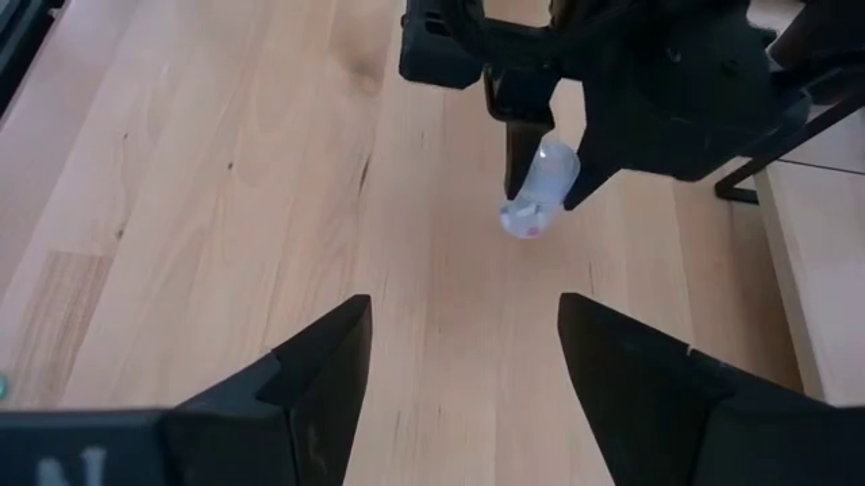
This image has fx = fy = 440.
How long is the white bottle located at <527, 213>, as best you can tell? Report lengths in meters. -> I'd say 0.063 meters.
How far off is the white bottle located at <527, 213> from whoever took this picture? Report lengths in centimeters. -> It's 26.2 centimeters away.
